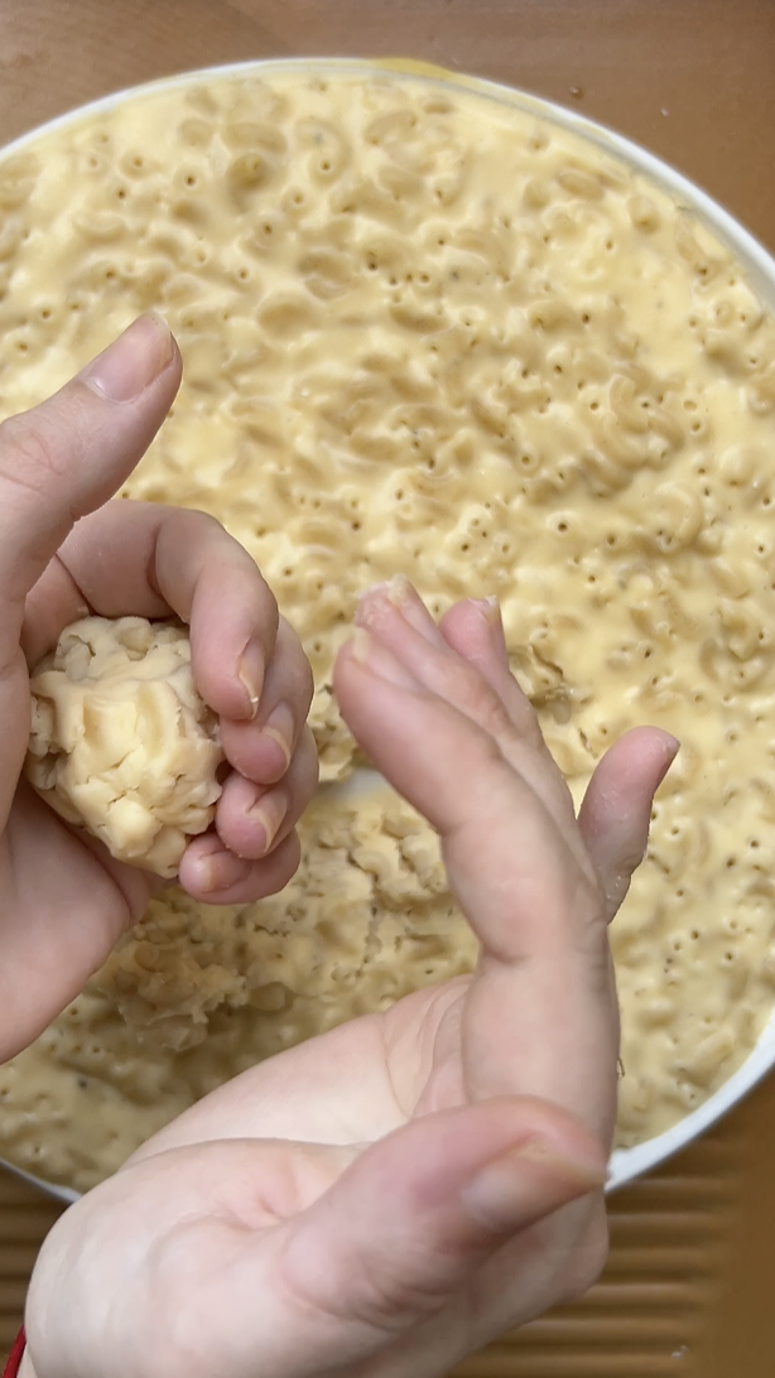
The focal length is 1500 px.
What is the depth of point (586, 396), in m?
0.376
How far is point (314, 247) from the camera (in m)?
0.374
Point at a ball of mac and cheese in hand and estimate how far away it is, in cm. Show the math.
Location: (124, 738)
Opposite edges: (94, 617), (163, 873)
Apparent size = √((163 − 94)² + (873 − 617)²) = 265 px
Physical size ≈ 4.9 cm
Depth = focal length × physical size / apparent size = 1500 × 4.9 / 265 = 27.7 cm
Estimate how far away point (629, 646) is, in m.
0.382
